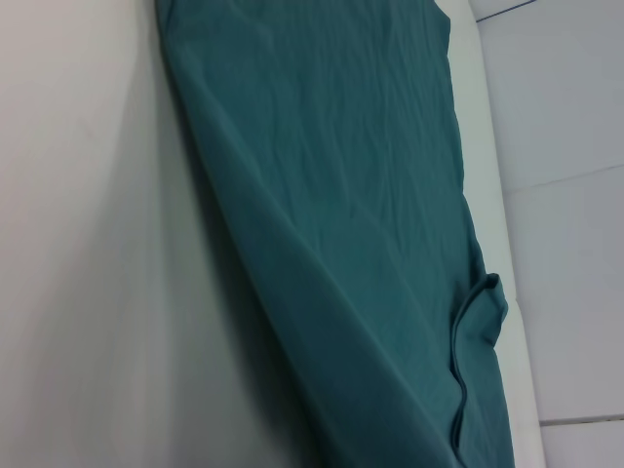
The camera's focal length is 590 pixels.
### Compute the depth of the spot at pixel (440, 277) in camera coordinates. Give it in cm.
around 51.5 centimetres

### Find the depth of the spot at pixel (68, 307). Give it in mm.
around 165 millimetres

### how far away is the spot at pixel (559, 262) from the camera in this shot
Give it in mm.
around 913 millimetres

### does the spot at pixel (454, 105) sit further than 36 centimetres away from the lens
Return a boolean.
true

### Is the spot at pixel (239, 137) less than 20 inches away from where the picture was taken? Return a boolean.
true

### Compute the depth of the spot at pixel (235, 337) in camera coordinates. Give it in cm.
around 23.1 centimetres

